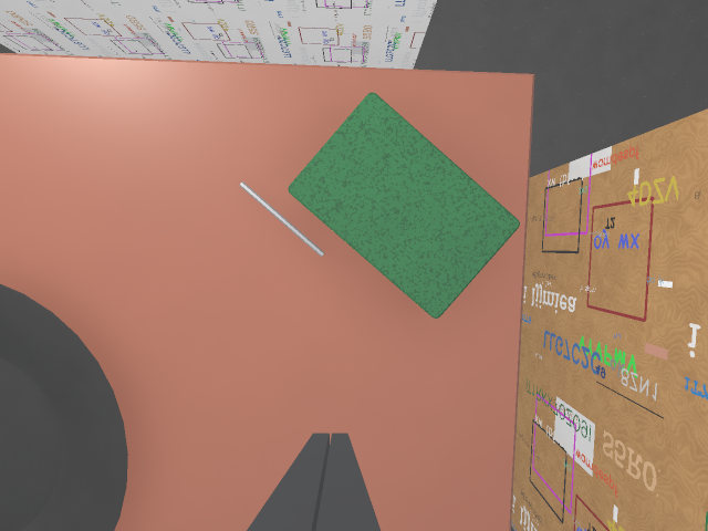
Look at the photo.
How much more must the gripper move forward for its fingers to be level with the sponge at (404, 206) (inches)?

About 4 in.

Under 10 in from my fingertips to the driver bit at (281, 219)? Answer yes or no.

yes

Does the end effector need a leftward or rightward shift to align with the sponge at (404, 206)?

Right, no doubt.

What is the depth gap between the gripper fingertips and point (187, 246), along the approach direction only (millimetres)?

129 mm or so.

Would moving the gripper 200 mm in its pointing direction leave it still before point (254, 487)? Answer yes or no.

no

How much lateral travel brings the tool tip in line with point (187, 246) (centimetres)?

That's 10 cm left.

